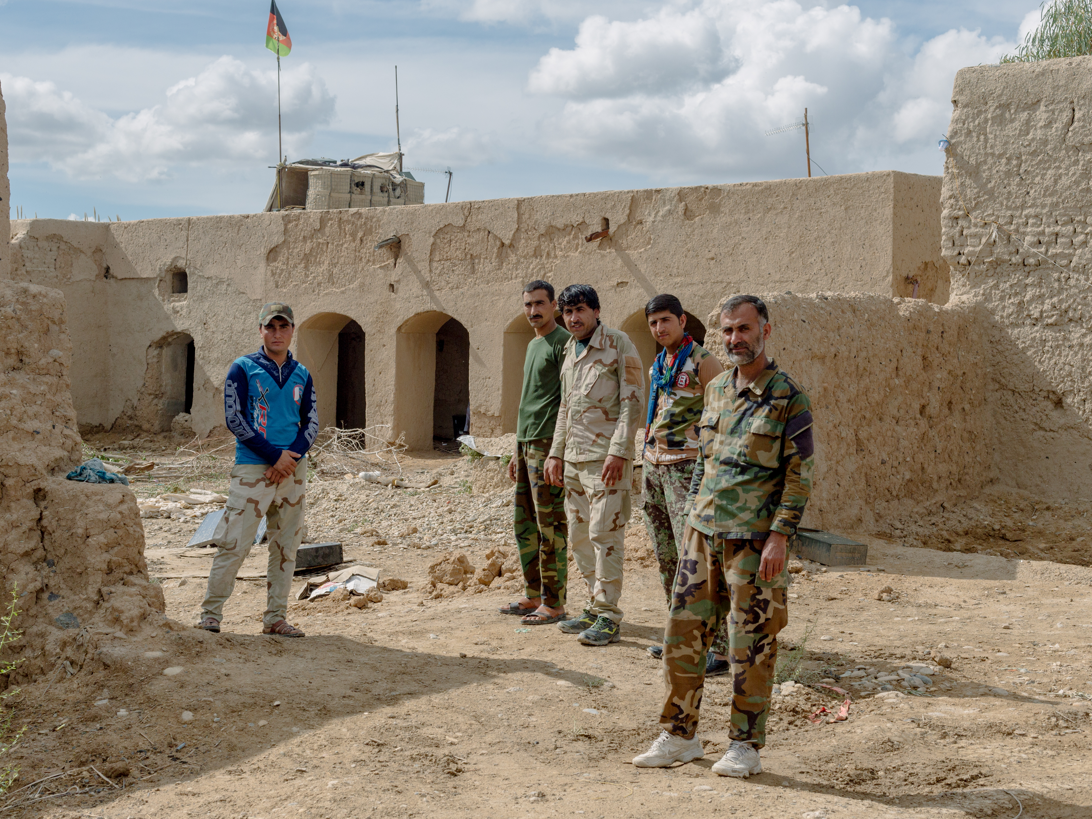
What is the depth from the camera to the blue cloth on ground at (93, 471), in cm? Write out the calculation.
Edges: (66, 476), (127, 479)
Real size across the line of sight ≈ 28.1 cm
Size in pixels = √((127 - 66)² + (479 - 476)²) = 61 px
Focal length ≈ 1070 px
Depth = focal length × real size / size in pixels = 1070 × 28.1 / 61 = 492.9 cm
